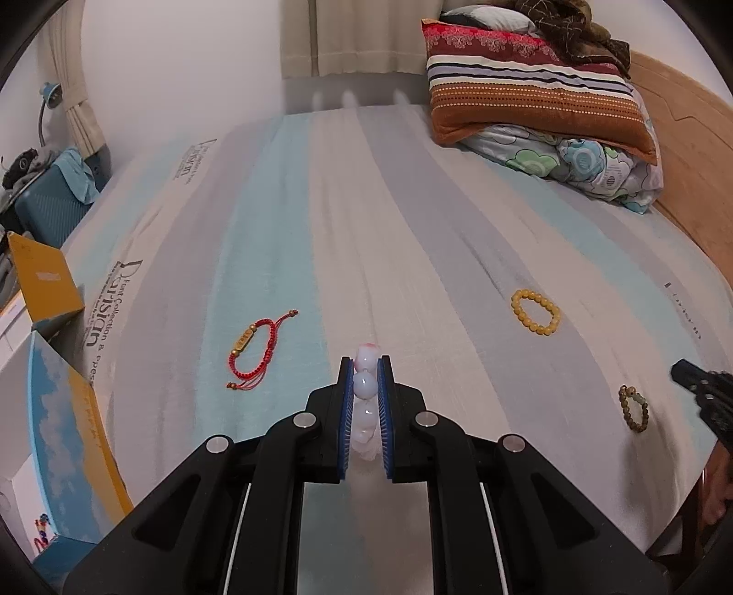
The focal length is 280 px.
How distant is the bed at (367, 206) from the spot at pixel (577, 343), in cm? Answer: 38.1
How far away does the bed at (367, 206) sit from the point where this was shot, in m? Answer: 0.460
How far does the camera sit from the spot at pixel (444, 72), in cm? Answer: 54.3
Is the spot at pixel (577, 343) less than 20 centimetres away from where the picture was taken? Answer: no
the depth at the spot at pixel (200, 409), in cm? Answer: 22.1
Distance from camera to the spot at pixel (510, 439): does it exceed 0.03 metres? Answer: yes
